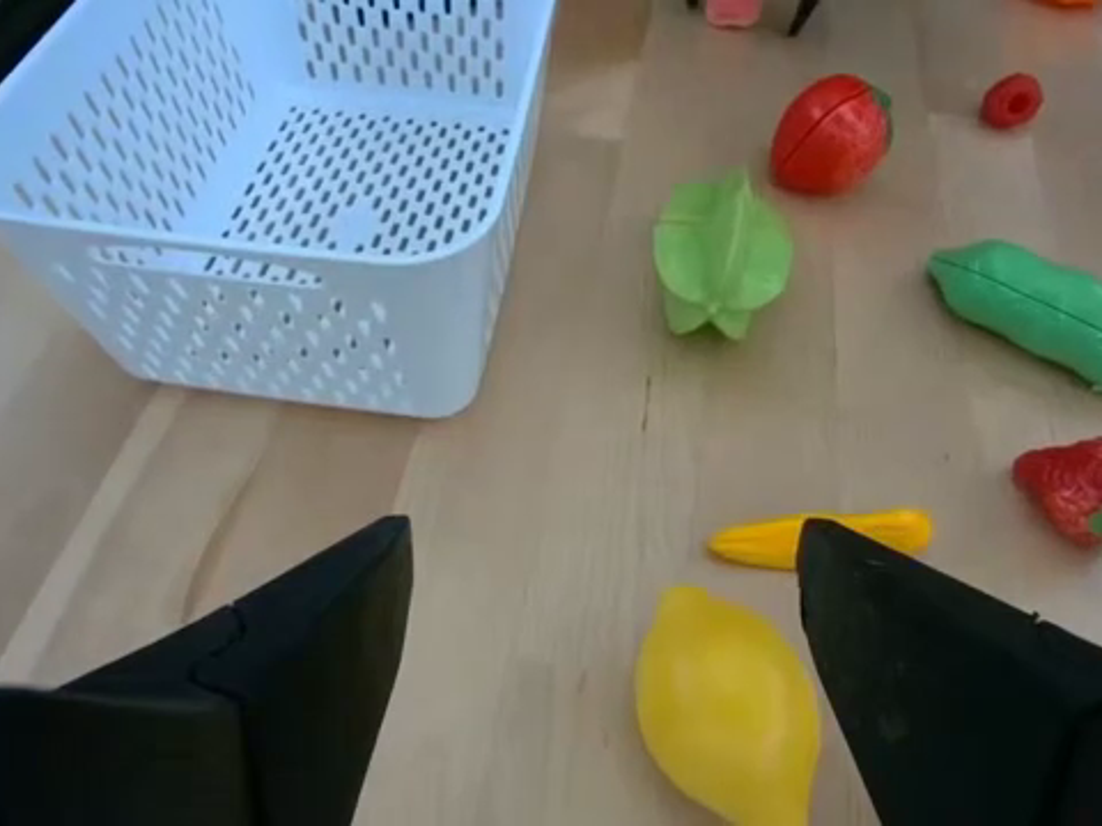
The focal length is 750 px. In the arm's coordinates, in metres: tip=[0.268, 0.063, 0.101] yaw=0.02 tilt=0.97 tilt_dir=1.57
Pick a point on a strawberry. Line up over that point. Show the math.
Strawberry: at (1093, 492)
Going straight down, the gripper lands at: (558, 727)
Error right in the image ≈ 0.160 m
Error up in the image ≈ 0.063 m
Image right, in the arm's axes = (cos(yaw), sin(yaw)) = (cos(0.02), sin(0.02)) = (1.000, 0.020)
Image up, in the arm's axes = (-sin(yaw), cos(yaw)) = (-0.020, 1.000)
Move = error right × image right + error up × image up = 0.160 × (1.000, 0.020) + 0.063 × (-0.020, 1.000) = (0.159, 0.066) m
Goal = tip + move = (0.268, 0.063) + (0.159, 0.066) = (0.427, 0.129) m
Distance to move = √(0.159² + 0.066²) = 0.172 m
Already lined up (within 0.02 m)? 0.172 ≥ 0.02, so no
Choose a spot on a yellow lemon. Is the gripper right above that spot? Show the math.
Yellow lemon: at (728, 703)
Going straight down, the gripper lands at: (558, 727)
Error right in the image ≈ 0.037 m
Error up in the image ≈ -0.002 m
Image right, in the arm's axes = (cos(yaw), sin(yaw)) = (cos(0.02), sin(0.02)) = (1.000, 0.020)
Image up, in the arm's axes = (-sin(yaw), cos(yaw)) = (-0.020, 1.000)
Move = error right × image right + error up × image up = 0.037 × (1.000, 0.020) + (-0.002) × (-0.020, 1.000) = (0.037, -0.001) m
Goal = tip + move = (0.268, 0.063) + (0.037, -0.001) = (0.305, 0.062) m
Distance to move = √(0.037² + (-0.001)²) = 0.037 m
Lined up (within 0.02 m)? 0.037 ≥ 0.02, so no
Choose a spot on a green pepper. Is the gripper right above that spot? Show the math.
Green pepper: at (722, 253)
Going straight down, the gripper lands at: (558, 727)
Error right in the image ≈ 0.055 m
Error up in the image ≈ 0.141 m
Image right, in the arm's axes = (cos(yaw), sin(yaw)) = (cos(0.02), sin(0.02)) = (1.000, 0.020)
Image up, in the arm's axes = (-sin(yaw), cos(yaw)) = (-0.020, 1.000)
Move = error right × image right + error up × image up = 0.055 × (1.000, 0.020) + 0.141 × (-0.020, 1.000) = (0.052, 0.142) m
Goal = tip + move = (0.268, 0.063) + (0.052, 0.142) = (0.320, 0.205) m
Distance to move = √(0.052² + 0.142²) = 0.151 m
Lined up (within 0.02 m)? 0.151 ≥ 0.02, so no
